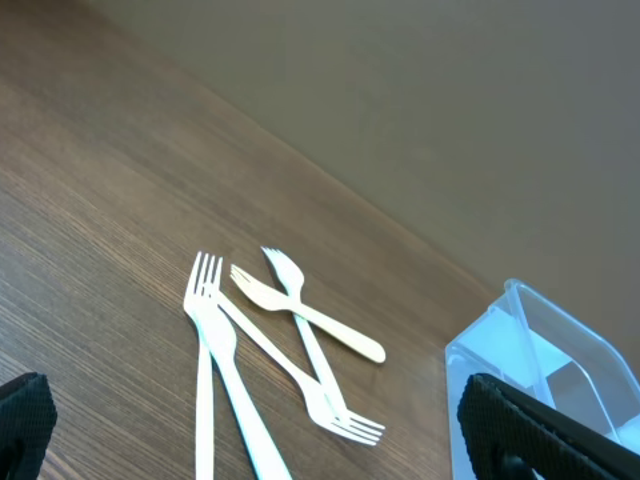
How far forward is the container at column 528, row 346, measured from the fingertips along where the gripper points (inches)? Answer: about 7.5 in
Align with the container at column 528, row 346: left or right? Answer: right
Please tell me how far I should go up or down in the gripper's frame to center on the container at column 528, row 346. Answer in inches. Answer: down: 5.7 in
